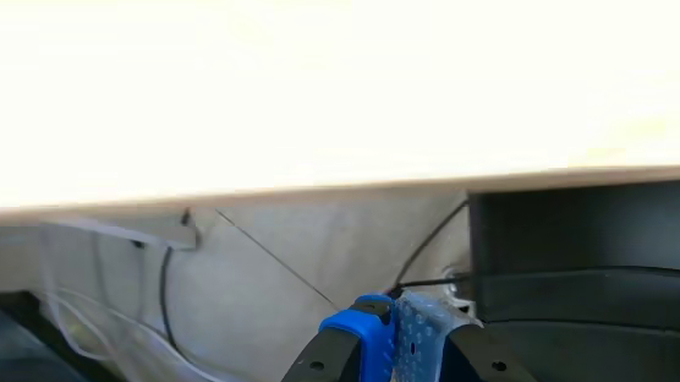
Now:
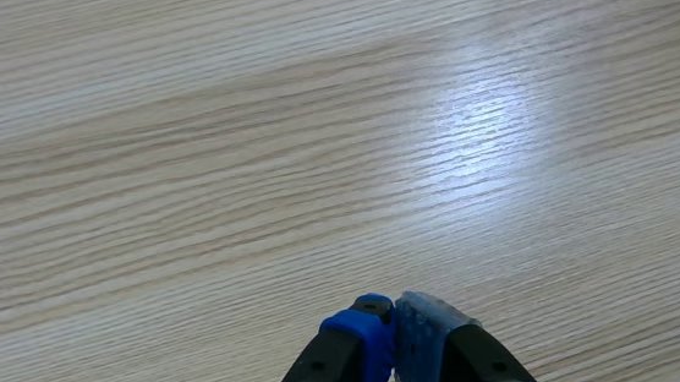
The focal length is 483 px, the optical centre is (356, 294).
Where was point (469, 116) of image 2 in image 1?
out of view
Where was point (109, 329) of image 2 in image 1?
out of view
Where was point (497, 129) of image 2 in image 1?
out of view
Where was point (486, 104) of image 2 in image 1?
out of view
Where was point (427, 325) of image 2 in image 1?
on the gripper
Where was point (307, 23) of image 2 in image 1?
out of view
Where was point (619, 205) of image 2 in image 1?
out of view
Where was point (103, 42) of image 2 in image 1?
out of view
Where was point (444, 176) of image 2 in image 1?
out of view
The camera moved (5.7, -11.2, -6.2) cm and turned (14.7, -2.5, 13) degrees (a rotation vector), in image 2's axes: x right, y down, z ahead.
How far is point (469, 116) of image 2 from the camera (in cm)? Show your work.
Same point in image 1: out of view, so can't triangulate
Depth by eye: about 19.4 cm
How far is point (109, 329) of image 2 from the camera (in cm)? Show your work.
Same point in image 1: out of view, so can't triangulate
Depth by eye: about 17.7 cm
